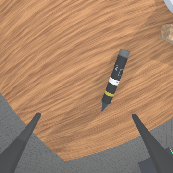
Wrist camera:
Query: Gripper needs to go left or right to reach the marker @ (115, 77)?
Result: right
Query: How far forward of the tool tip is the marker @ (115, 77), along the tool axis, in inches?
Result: 2.8
